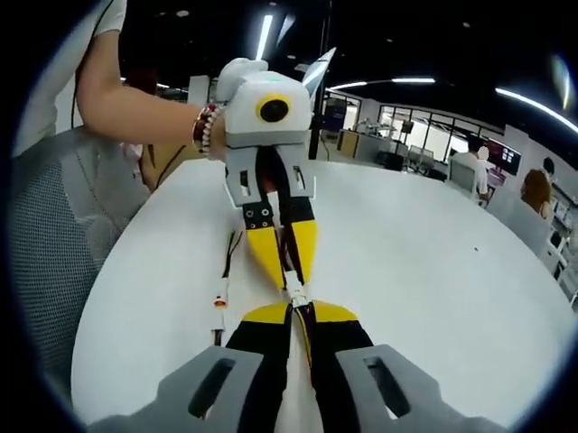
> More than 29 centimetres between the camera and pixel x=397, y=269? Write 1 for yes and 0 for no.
0
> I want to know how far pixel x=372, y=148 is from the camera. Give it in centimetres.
Approximately 456.6 centimetres.
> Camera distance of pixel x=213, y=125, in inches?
It's about 7.3 inches away.
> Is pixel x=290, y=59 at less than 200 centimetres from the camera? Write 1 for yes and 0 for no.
0
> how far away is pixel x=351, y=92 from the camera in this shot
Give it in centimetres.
Roughly 501.0 centimetres.
